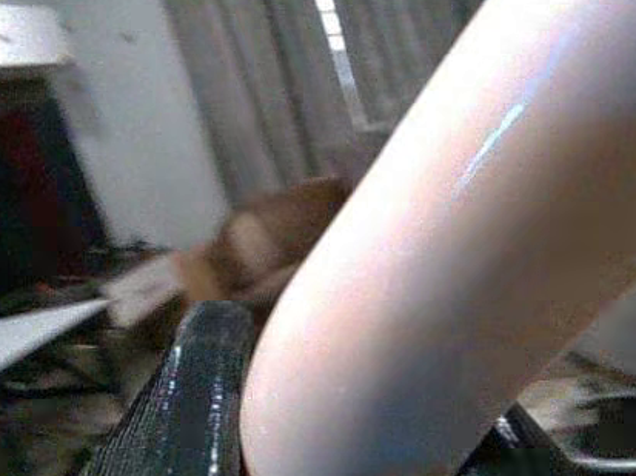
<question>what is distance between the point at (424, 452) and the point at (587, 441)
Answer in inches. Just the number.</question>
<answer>38</answer>
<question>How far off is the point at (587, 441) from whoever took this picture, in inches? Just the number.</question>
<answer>36</answer>
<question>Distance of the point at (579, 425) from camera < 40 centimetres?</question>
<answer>nope</answer>
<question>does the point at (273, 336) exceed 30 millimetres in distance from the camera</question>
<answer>yep</answer>
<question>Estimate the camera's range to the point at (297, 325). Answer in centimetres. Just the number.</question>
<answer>6</answer>
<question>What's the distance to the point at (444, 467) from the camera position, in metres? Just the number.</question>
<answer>0.06</answer>
